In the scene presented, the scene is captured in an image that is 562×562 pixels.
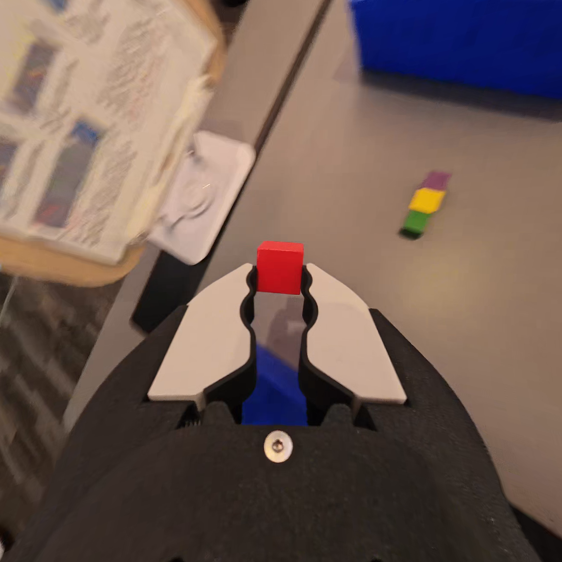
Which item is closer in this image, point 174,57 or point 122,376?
point 122,376

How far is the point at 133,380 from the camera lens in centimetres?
6.6

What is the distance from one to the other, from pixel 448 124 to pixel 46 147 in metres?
0.45

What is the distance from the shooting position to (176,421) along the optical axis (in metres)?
0.06

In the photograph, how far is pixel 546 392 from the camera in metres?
0.24

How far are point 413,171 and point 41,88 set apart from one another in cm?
40.1

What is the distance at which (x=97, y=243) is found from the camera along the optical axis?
269mm

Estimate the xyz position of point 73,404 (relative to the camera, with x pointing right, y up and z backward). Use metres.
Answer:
(-0.438, -0.261, -0.497)

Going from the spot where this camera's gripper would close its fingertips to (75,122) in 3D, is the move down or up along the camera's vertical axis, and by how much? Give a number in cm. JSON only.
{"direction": "up", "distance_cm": 14.5}

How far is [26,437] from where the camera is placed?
1.74 m

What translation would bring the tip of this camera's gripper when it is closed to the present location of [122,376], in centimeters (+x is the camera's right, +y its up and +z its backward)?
(-4.4, -3.5, 7.8)

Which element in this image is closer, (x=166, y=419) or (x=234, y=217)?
(x=166, y=419)

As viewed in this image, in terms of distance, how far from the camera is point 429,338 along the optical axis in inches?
11.23

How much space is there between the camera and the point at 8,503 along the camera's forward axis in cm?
173.2

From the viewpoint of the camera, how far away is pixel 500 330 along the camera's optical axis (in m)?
0.26

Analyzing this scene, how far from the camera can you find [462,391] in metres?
0.27

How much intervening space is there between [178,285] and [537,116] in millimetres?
548

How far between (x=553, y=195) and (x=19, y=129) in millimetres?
533

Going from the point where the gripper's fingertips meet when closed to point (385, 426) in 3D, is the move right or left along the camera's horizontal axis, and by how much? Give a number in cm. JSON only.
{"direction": "right", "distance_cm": 2.6}

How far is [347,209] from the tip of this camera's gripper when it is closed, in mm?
238

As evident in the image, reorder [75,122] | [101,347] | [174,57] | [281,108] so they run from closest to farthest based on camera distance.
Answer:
1. [75,122]
2. [174,57]
3. [281,108]
4. [101,347]

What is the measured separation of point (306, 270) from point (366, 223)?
246 mm

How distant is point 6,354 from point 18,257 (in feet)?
9.06

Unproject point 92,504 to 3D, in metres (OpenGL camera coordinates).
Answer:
(-0.033, -0.039, -0.041)

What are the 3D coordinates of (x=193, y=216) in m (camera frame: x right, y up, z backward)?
(-0.159, 0.118, -0.431)

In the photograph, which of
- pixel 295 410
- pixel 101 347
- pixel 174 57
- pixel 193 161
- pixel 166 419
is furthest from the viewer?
pixel 101 347
